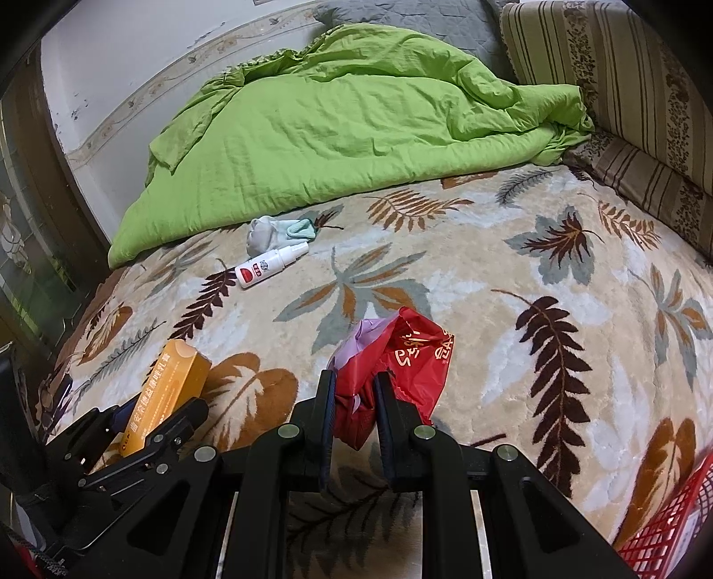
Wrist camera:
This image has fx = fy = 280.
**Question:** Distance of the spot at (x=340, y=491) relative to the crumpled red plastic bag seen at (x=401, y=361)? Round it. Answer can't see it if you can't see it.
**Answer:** about 0.09 metres

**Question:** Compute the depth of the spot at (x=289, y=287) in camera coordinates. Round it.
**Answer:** about 0.31 metres

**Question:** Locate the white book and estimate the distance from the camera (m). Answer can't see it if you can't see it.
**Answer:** can't see it

